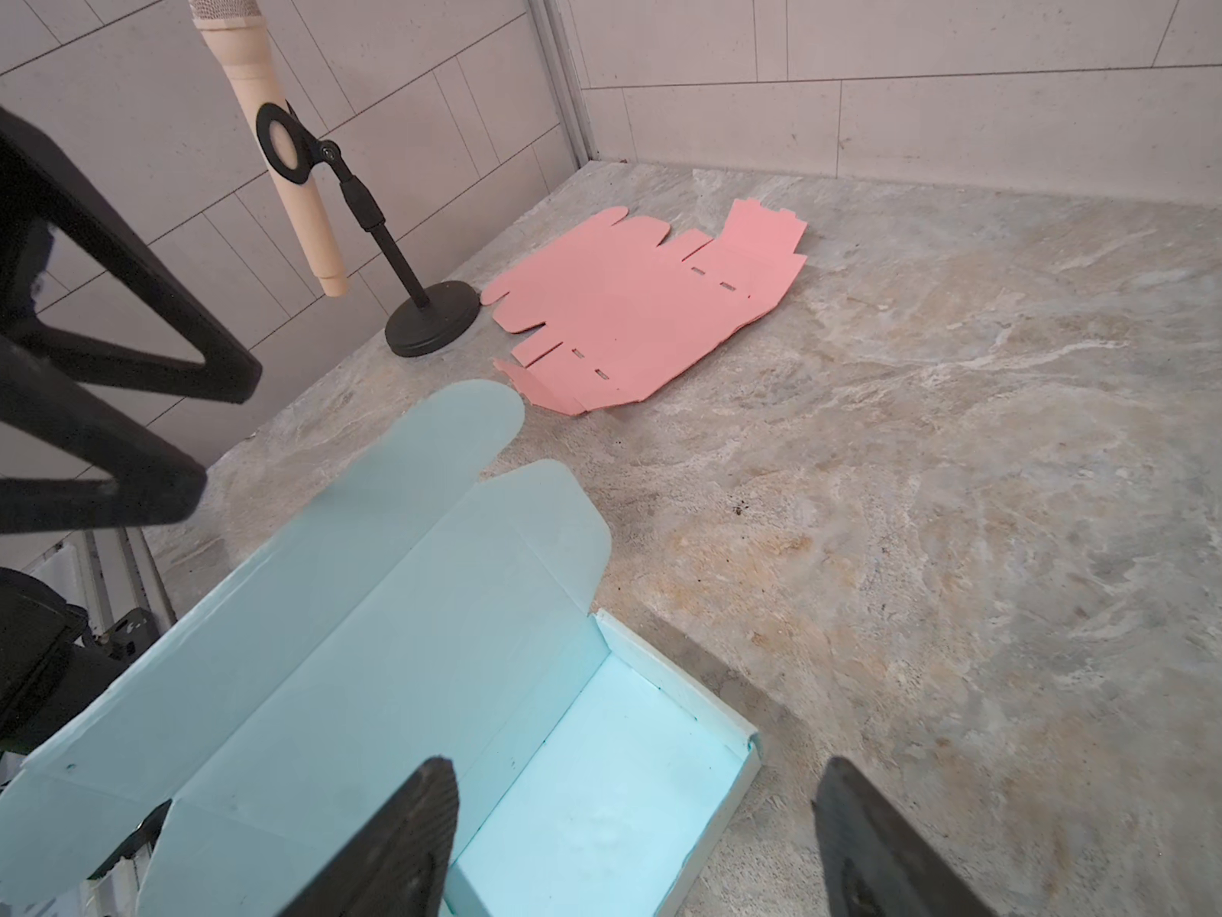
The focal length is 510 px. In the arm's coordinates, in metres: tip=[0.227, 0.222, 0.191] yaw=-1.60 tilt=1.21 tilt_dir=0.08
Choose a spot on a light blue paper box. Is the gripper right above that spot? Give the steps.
Light blue paper box: pixel (399, 638)
Where the gripper would land: (731, 898)
Error right in the picture ≈ -0.102 m
Error up in the picture ≈ 0.068 m
Picture right, in the arm's axes = (cos(yaw), sin(yaw)) = (cos(-1.60), sin(-1.60)) = (-0.029, -1.000)
Picture up, in the arm's axes = (-sin(yaw), cos(yaw)) = (1.000, -0.029)
Move = error right · picture right + error up · picture up = -0.102 · (-0.029, -1.000) + 0.068 · (1.000, -0.029) = (0.071, 0.100) m
Goal = tip + move = (0.227, 0.222) + (0.071, 0.100) = (0.298, 0.322) m
Length of the move = √(0.071² + 0.100²) = 0.123 m
Lined up (within 0.02 m)? 0.123 ≥ 0.02, so no
